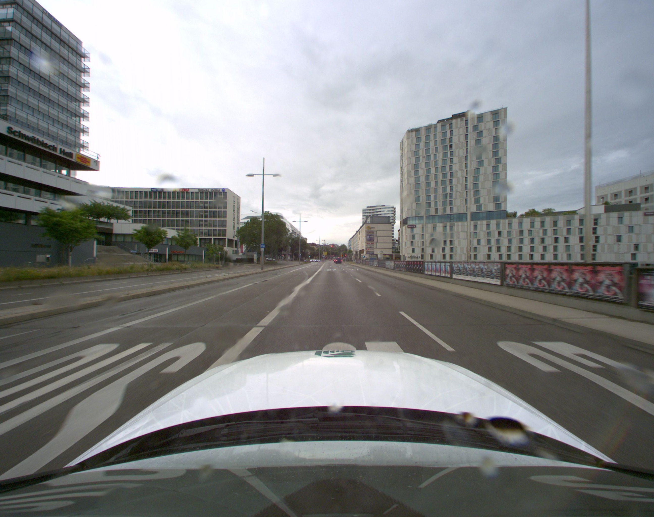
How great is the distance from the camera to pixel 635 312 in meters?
5.36

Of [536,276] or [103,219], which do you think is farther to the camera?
[103,219]

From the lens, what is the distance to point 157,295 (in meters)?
11.2

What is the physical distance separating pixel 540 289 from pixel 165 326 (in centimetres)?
1074

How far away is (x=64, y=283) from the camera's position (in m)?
17.8

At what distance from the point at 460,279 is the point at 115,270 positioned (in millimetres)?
29117

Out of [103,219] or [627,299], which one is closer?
[627,299]

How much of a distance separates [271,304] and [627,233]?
11884cm

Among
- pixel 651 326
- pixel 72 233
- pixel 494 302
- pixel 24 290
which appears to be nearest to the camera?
pixel 651 326

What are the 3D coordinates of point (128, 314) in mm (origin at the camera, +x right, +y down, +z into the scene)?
(-5983, 1666, 7195)

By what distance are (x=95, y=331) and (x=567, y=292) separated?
11933mm

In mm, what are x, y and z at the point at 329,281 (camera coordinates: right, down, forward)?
(-169, 1687, 17316)

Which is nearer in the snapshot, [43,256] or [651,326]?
[651,326]

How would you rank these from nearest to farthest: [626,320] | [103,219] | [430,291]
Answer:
[626,320] → [430,291] → [103,219]

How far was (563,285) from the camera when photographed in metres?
6.96

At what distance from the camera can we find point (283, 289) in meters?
12.8

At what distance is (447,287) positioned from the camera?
464 inches

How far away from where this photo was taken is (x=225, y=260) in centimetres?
7963

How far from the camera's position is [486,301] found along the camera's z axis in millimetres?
8095

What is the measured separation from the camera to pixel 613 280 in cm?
573

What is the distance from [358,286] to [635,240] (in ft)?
372

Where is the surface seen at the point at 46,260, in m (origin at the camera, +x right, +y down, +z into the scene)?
(-41.21, 0.53, 35.40)

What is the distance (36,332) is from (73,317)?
5.06 feet
